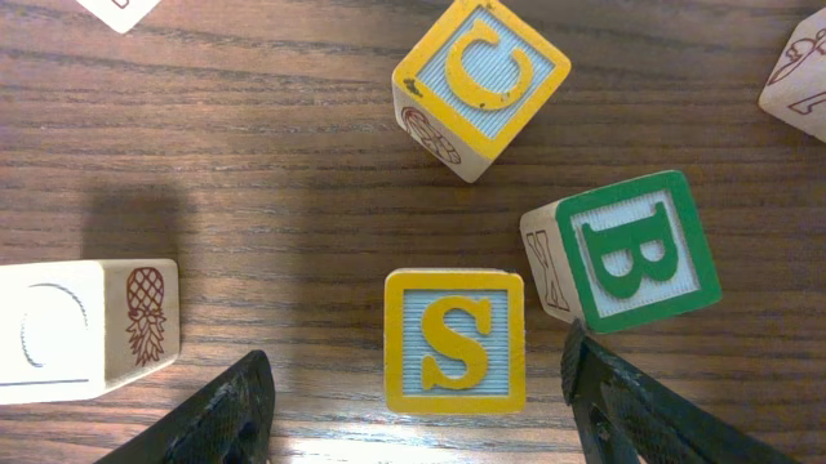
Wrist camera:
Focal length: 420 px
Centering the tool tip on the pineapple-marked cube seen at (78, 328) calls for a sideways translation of 0.07 m left.
